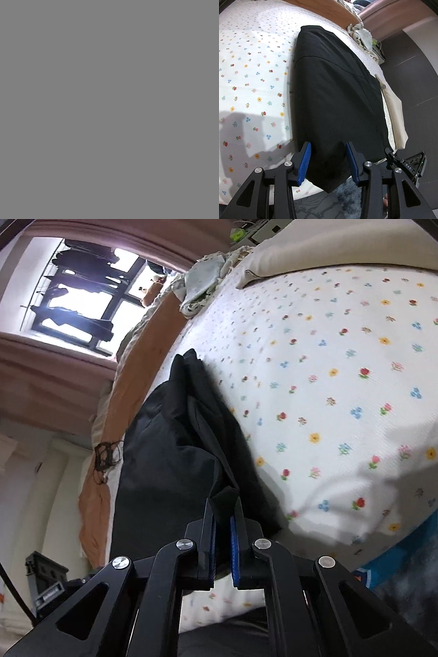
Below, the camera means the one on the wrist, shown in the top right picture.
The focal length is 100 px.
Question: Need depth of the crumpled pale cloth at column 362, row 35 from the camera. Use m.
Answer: 0.621 m.

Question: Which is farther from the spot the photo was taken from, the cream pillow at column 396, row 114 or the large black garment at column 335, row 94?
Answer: The cream pillow.

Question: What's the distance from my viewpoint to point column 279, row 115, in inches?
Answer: 5.8 in.

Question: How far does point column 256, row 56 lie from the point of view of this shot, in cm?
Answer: 14.5 cm.

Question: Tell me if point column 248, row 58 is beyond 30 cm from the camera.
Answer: No.

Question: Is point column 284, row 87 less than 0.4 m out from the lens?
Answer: Yes.

